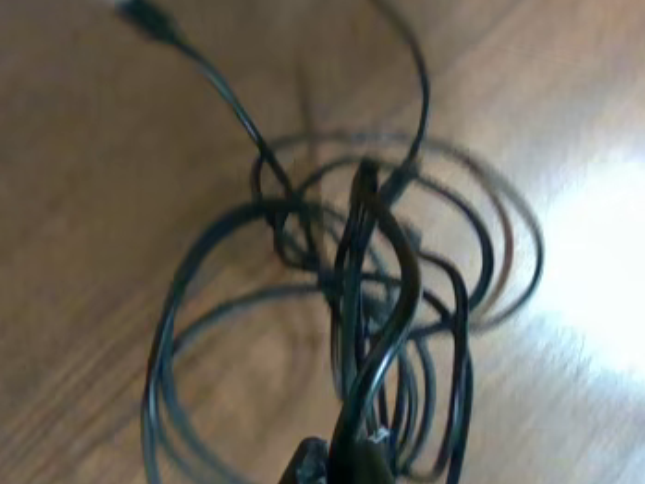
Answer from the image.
> I'd like the distance from the camera to the surface at x=320, y=322. (in cm)
26.9
> Give the 3D distance separating the surface at x=612, y=464 and the surface at x=570, y=466. (in cm)
2.4
> how far is it the surface at x=342, y=309 to the surface at x=102, y=207
(in cm)
11.1
> Camera distance of the surface at x=95, y=324 in cm?
25.2
> how far is it the surface at x=213, y=165 to the surface at x=95, y=324
(in cm)
8.4
> Range to the surface at x=570, y=466 in cm?
28.1
> Work out how far the surface at x=213, y=165 is from the camera's viewpoint. (in cm)
27.0
